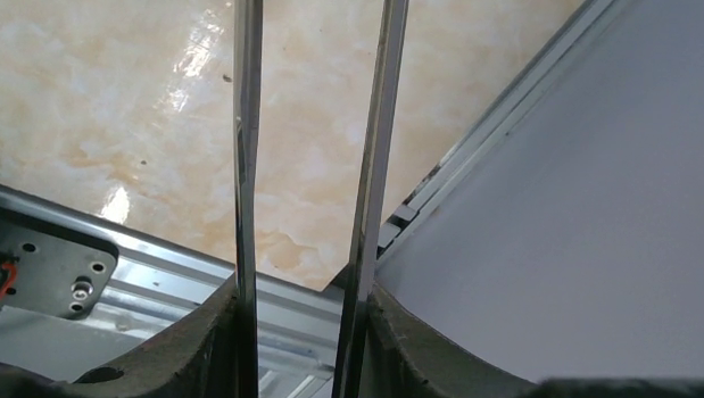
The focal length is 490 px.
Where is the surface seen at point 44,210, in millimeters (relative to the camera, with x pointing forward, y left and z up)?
(273, 179, -7)

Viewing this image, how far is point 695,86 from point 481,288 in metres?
0.170

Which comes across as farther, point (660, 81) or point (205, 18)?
point (660, 81)

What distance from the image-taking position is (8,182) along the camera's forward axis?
257mm

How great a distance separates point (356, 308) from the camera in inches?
4.66

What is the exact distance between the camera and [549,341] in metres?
0.293

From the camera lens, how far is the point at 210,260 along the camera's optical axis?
327 mm

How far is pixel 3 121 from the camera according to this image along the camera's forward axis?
23.6 centimetres

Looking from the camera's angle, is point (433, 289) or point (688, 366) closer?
point (688, 366)

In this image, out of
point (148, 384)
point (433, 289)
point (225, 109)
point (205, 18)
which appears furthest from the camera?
point (433, 289)

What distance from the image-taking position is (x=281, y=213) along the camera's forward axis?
315mm

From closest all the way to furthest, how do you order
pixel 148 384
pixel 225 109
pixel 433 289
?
pixel 148 384, pixel 225 109, pixel 433 289

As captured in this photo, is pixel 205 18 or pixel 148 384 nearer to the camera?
pixel 148 384

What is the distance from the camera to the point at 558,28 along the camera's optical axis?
28.3cm

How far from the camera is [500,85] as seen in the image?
0.965 feet

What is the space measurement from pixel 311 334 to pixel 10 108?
26.3 centimetres

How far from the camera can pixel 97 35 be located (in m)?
0.223

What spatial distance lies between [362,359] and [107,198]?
0.226m

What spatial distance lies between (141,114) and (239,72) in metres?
0.056

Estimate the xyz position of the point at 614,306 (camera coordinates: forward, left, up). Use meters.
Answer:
(0.272, -0.140, -0.058)

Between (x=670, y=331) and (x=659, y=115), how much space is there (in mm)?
121

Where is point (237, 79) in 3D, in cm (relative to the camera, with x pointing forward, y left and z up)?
(25.3, 6.0, 6.2)

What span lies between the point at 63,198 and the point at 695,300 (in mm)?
334
